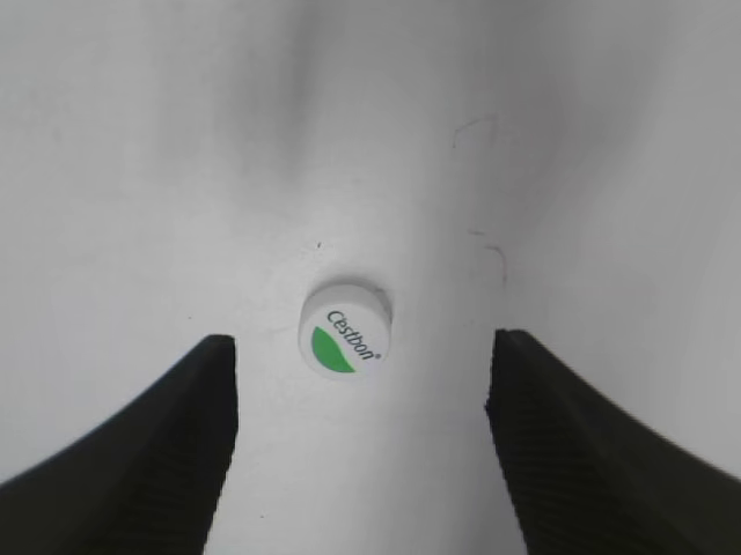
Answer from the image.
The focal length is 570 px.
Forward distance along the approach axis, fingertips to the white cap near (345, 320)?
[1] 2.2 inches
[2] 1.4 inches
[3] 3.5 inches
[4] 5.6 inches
1

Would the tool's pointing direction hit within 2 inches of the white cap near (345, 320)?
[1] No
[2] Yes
2

